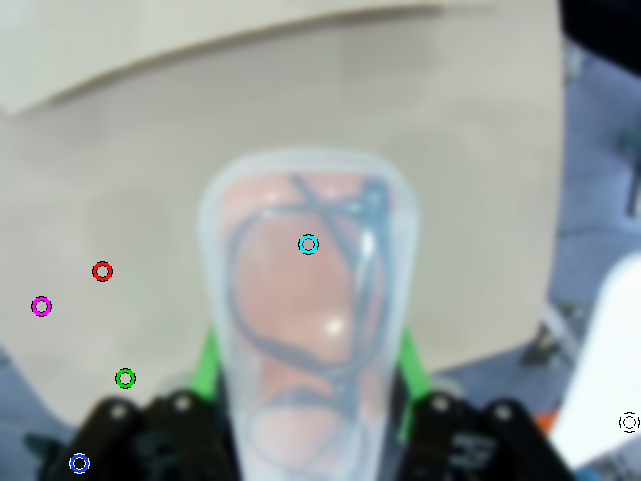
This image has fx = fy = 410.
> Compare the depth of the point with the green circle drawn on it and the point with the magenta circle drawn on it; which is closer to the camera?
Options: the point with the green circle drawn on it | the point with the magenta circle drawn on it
the point with the magenta circle drawn on it
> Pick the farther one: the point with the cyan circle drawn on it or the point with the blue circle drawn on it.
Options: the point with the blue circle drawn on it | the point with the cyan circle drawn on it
the point with the cyan circle drawn on it
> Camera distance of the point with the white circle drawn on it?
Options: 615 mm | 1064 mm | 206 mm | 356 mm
615 mm
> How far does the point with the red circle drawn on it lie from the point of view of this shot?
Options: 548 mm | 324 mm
324 mm
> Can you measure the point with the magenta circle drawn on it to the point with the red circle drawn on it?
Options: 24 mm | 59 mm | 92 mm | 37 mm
92 mm
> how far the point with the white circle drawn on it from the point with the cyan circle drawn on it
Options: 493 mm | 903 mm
903 mm
